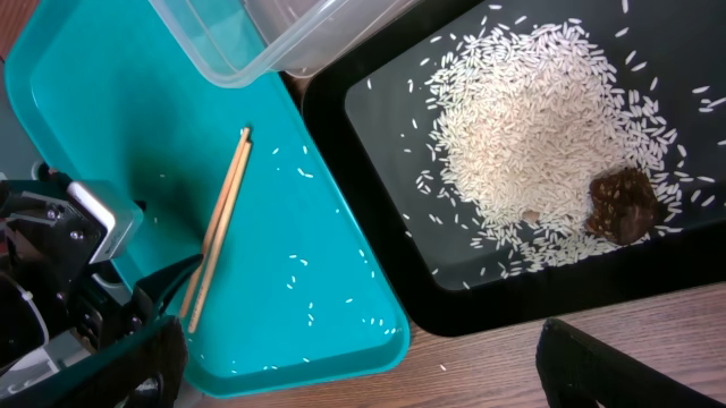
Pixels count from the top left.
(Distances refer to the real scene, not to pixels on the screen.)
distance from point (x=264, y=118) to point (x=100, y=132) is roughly 19.8 centimeters
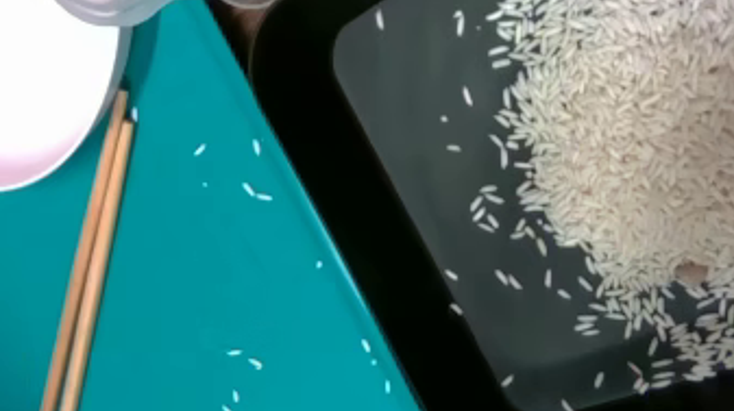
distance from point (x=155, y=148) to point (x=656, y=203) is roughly 19.6 centimeters
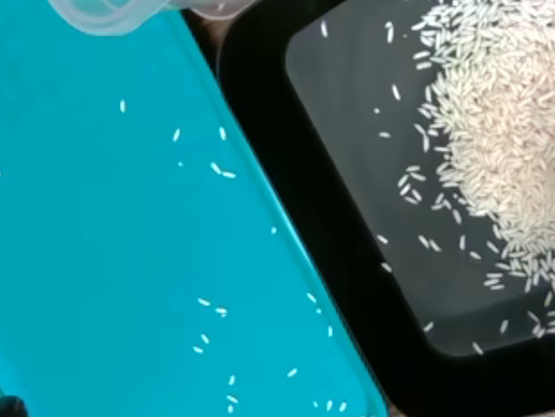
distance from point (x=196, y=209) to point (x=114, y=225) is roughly 5.7 centimeters
